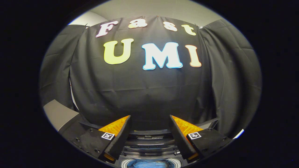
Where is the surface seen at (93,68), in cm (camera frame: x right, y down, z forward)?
(-59.5, -22.6, 60.2)

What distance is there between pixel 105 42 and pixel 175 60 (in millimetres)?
784

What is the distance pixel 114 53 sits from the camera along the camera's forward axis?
2.032 feet

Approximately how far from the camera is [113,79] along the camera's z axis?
0.65 meters

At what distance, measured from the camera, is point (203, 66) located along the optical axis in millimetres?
636

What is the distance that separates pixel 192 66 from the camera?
634 mm

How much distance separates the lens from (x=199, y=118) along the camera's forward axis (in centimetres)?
70.3

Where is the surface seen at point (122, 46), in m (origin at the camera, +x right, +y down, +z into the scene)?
(-0.285, -0.459, 0.616)

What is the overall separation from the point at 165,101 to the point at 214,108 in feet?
1.76

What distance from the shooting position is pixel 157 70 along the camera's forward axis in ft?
2.08

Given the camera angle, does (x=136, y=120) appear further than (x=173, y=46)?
Yes

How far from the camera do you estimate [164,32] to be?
0.59 m

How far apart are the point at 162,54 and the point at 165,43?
0.464 ft

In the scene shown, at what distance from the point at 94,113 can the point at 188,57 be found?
1219 millimetres

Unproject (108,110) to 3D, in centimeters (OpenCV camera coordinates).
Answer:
(-45.2, 27.6, 66.8)

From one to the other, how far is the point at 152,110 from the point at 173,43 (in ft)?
2.48

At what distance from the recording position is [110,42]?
1.941 ft

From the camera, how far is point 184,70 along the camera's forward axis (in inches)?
25.07

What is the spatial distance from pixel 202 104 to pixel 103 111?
107.1cm
